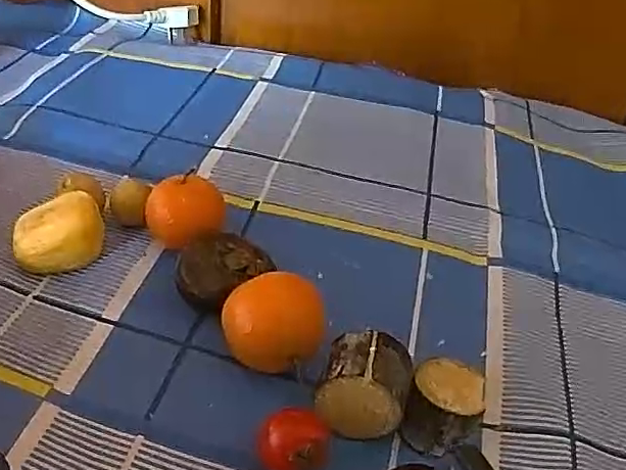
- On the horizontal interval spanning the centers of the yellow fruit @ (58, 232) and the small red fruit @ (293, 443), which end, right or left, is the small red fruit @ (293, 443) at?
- Right.
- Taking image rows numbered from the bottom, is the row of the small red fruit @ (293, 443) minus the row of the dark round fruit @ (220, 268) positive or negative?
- Negative.
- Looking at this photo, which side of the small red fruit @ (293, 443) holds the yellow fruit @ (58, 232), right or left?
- Left.
